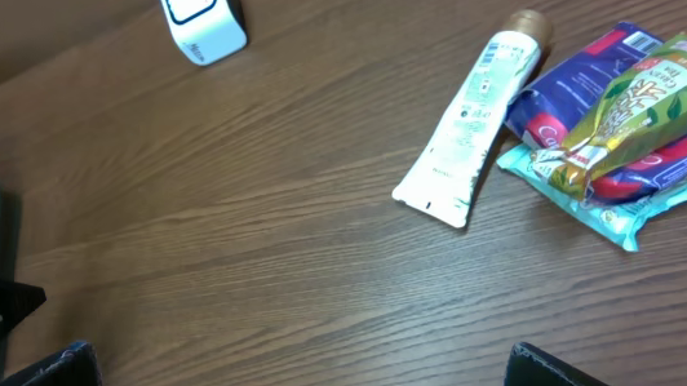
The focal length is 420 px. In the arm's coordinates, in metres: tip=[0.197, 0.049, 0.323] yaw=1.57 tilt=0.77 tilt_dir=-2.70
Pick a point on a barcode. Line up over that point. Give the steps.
Barcode: pixel (641, 40)
Where the gripper would land: (435, 330)
Gap right in the picture ≈ 0.179 m
Gap up in the picture ≈ 0.229 m
Picture right, in the arm's axes = (cos(yaw), sin(yaw)) = (cos(1.57), sin(1.57)) = (0.001, 1.000)
Picture up, in the arm's axes = (-sin(yaw), cos(yaw)) = (-1.000, 0.001)
Move = gap right · picture right + gap up · picture up = 0.179 · (0.001, 1.000) + 0.229 · (-1.000, 0.001) = (-0.229, 0.179) m
Goal = tip + move = (0.197, 0.049) + (-0.229, 0.179) = (-0.032, 0.228) m
Length of the move = √((-0.229)² + 0.179²) = 0.291 m
Lined up before moving (within 0.02 m)? 0.291 ≥ 0.02, so no
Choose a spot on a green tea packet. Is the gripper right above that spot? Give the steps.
Green tea packet: pixel (657, 103)
Where the gripper would land: (435, 330)
Gap right in the picture ≈ 0.159 m
Gap up in the picture ≈ 0.147 m
Picture right, in the arm's axes = (cos(yaw), sin(yaw)) = (cos(1.57), sin(1.57)) = (0.001, 1.000)
Picture up, in the arm's axes = (-sin(yaw), cos(yaw)) = (-1.000, 0.001)
Move = gap right · picture right + gap up · picture up = 0.159 · (0.001, 1.000) + 0.147 · (-1.000, 0.001) = (-0.147, 0.159) m
Goal = tip + move = (0.197, 0.049) + (-0.147, 0.159) = (0.050, 0.208) m
Length of the move = √((-0.147)² + 0.159²) = 0.217 m
Lined up (within 0.02 m)? 0.217 ≥ 0.02, so no
